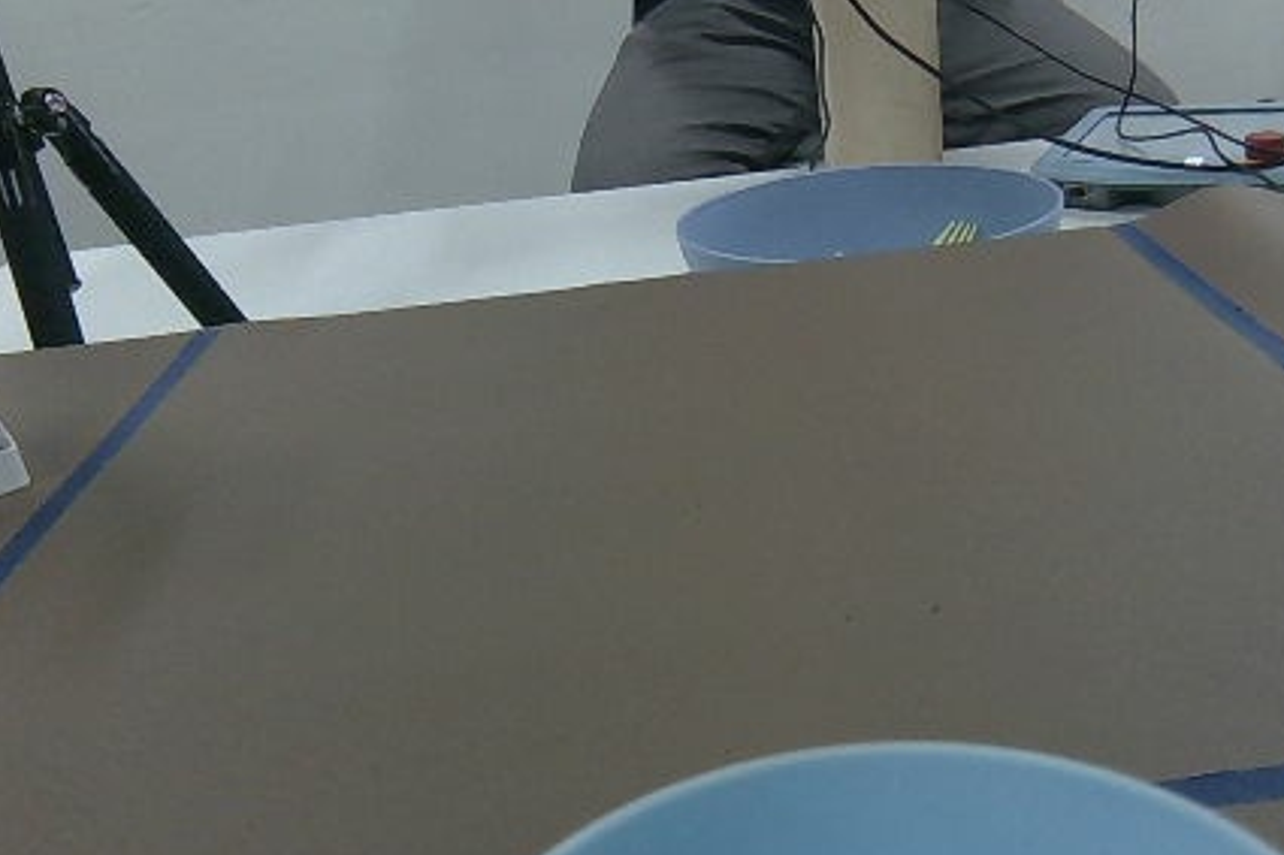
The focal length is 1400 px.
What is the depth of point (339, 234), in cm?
117.3
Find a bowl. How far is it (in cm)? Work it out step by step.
Pixel: (862, 206)
Endpoints: (677, 230), (1058, 188)
Size in the image = sqrt((1058 - 677)^2 + (230 - 188)^2) = 383 px
Real size: about 19.8 cm
Depth = focal length * real size / size in the image = 1400 * 19.8 / 383 = 72.4 cm
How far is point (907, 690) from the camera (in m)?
0.312
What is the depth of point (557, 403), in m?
0.493
